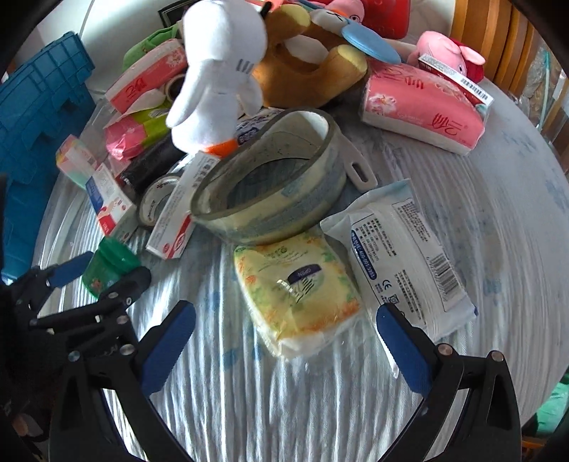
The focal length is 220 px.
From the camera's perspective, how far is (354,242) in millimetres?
123

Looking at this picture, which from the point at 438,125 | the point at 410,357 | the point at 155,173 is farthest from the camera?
the point at 155,173

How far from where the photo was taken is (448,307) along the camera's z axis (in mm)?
100

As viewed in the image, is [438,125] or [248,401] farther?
[438,125]

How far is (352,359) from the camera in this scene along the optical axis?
0.372 ft

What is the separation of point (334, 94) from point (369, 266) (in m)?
0.14

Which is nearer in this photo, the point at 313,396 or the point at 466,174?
the point at 313,396

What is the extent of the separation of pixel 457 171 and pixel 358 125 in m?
0.11

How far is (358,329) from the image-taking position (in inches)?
4.71

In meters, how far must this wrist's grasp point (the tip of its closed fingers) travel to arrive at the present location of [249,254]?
0.04

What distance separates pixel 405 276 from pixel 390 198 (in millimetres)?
53

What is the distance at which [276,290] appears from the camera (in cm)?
11.5

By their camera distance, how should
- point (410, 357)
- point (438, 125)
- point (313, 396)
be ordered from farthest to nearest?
point (438, 125) → point (313, 396) → point (410, 357)

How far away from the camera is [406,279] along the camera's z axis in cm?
10.7

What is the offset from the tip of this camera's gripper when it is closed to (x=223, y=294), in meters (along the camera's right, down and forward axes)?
(-0.041, 0.000, 0.009)

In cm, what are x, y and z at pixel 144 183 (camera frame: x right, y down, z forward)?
(-13.2, -5.4, 17.2)

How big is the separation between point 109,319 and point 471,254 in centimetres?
24.5

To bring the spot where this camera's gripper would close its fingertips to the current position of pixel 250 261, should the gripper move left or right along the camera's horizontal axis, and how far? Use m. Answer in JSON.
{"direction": "left", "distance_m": 0.021}

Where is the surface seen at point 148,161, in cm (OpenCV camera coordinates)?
(-13.0, -7.6, 17.0)

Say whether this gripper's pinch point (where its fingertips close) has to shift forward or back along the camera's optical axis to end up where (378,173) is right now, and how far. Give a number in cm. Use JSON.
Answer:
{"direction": "forward", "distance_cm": 3.1}

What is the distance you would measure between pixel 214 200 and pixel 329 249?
0.07 meters

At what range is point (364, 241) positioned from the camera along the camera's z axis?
0.12m

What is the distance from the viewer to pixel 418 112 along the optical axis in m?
0.14

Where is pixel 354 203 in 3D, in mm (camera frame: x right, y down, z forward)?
(44, -23, 131)

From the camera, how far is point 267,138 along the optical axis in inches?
5.63

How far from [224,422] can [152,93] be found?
1.091ft
